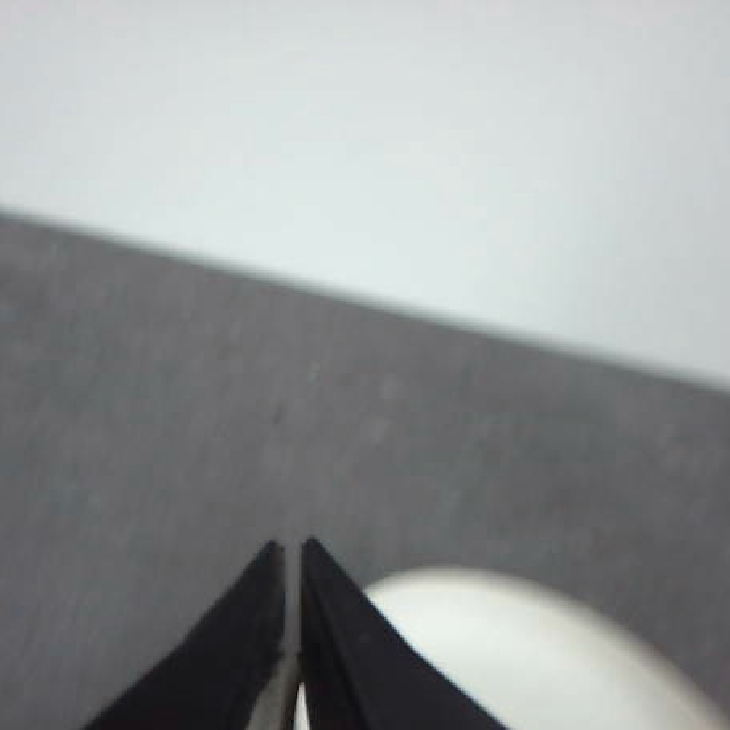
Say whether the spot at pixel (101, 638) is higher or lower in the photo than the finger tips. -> lower
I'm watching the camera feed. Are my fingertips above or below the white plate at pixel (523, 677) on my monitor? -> above
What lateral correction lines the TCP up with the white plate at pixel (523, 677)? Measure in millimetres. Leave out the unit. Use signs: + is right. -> 113
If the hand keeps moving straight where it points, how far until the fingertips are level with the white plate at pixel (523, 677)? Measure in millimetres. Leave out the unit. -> 185
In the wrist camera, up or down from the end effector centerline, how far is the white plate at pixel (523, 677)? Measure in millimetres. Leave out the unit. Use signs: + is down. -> 191
